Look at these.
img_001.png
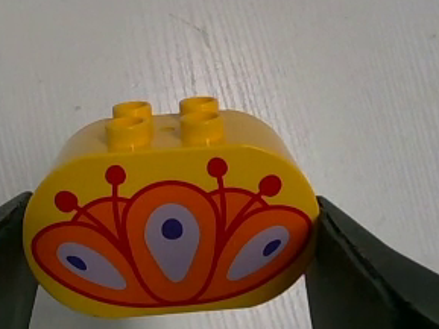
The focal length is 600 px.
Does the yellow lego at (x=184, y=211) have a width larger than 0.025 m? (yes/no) yes
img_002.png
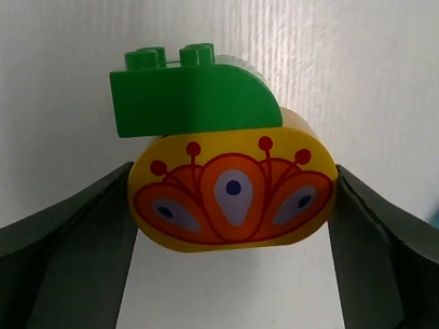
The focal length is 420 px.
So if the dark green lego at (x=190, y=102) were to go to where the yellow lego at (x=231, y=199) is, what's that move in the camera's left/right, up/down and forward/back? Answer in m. 0.011 m right / 0.028 m down / 0.007 m forward
